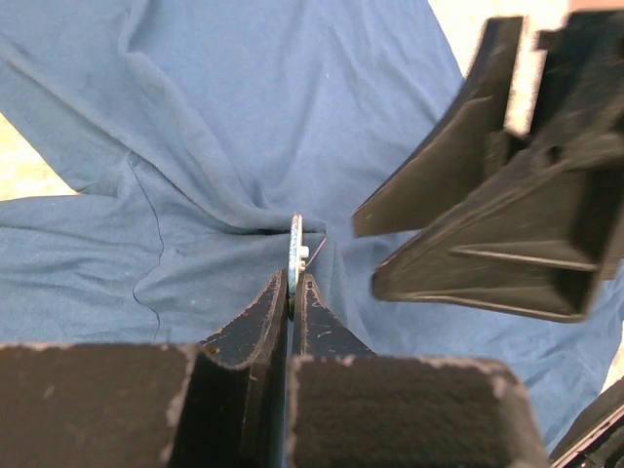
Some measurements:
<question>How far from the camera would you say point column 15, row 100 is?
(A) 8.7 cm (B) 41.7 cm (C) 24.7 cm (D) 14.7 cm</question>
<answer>C</answer>
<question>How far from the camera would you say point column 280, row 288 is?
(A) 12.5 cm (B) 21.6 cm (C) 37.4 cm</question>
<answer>A</answer>
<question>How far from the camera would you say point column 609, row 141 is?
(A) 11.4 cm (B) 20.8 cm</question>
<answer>A</answer>
